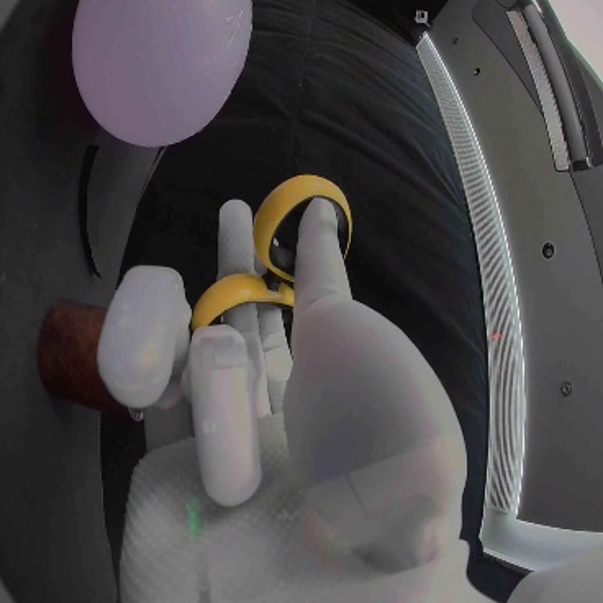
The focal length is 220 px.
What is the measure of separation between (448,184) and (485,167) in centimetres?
33.5

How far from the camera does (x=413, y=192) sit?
104.3 centimetres

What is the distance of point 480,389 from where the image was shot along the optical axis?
0.978 meters

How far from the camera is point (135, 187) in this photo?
0.908ft

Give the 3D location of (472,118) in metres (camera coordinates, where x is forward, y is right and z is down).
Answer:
(1.168, 1.317, -1.155)

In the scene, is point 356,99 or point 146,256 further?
point 356,99

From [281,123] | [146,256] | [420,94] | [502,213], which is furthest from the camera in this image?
[420,94]

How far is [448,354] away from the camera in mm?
928

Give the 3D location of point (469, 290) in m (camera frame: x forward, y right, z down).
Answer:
(1.089, 1.006, -0.054)

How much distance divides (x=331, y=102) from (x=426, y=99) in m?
1.197

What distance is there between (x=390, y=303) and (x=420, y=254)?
31.6 centimetres

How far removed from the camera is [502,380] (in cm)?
94.5

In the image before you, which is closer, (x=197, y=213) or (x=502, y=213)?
(x=197, y=213)

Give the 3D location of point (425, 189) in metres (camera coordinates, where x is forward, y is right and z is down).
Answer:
(1.097, 0.715, -0.528)

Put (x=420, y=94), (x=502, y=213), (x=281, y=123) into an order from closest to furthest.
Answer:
(x=281, y=123) < (x=502, y=213) < (x=420, y=94)

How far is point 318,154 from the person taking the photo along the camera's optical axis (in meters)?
0.841

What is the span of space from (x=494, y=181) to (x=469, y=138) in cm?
38.1

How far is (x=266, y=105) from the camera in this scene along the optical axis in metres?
0.794

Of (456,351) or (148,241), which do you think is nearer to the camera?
(148,241)

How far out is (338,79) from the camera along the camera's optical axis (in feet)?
3.326

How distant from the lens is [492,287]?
3.514ft

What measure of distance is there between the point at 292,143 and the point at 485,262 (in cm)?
131.1

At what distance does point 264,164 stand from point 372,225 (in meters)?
0.481
